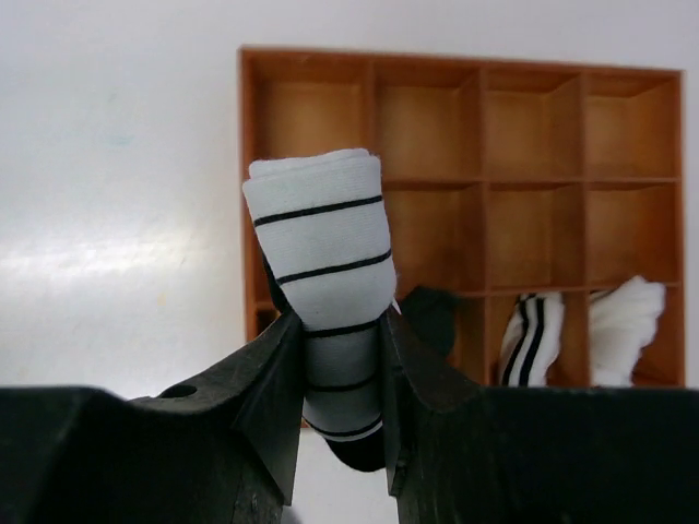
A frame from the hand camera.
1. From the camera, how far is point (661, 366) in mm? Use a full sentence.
The distance between the camera and point (661, 366) comes out to 356 millimeters.
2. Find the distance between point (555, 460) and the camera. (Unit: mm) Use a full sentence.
The estimated depth of point (555, 460) from the camera is 31 millimeters.
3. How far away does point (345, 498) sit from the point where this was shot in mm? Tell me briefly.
The distance between the lens and point (345, 498) is 347 millimeters.
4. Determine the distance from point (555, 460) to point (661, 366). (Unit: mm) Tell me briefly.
The distance separating point (555, 460) and point (661, 366) is roughly 411 millimeters.
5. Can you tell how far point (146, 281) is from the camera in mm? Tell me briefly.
Point (146, 281) sits 320 millimeters from the camera.
